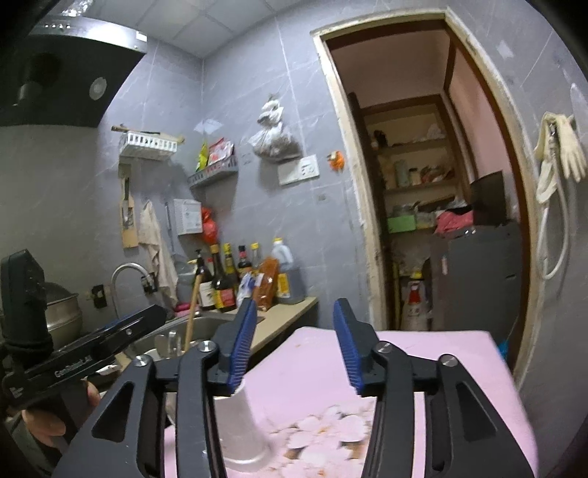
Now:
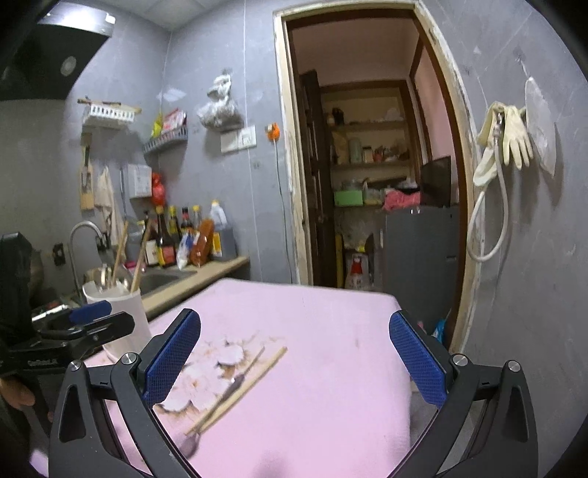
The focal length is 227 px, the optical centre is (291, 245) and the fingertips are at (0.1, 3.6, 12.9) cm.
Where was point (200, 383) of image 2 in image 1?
[328, 471]
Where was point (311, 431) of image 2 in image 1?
out of view
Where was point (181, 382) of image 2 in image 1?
[303, 472]
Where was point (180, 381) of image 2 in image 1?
[302, 471]
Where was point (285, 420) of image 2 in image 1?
out of view
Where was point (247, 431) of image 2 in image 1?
out of view
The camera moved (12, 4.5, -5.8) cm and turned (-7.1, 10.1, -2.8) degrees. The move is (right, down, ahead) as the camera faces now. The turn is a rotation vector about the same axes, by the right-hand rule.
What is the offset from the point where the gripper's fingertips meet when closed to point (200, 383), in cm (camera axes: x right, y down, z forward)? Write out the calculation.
Same point in image 1: (328, 471)
Lens distortion: too large to triangulate
Estimated depth ≈ 24.3 cm
Right of the camera ≈ -12.1 cm
Down from the camera ≈ 18.4 cm
Offset = (right, down, depth) − fingertips = (-12.1, 18.4, 24.3) − (0.1, 3.6, 12.9) = (-12.2, 14.8, 11.4) cm
Would closing now pinch that exact spot? no
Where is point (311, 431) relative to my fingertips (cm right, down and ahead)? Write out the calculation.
Same point in image 1: out of view, so can't triangulate
Estimated depth ≈ 16.8 cm
Right of the camera ≈ 1.9 cm
Down from the camera ≈ 18.4 cm
Offset = (right, down, depth) − fingertips = (1.9, 18.4, 16.8) − (0.1, 3.6, 12.9) = (1.8, 14.8, 3.9) cm
Would closing now pinch that exact spot? no
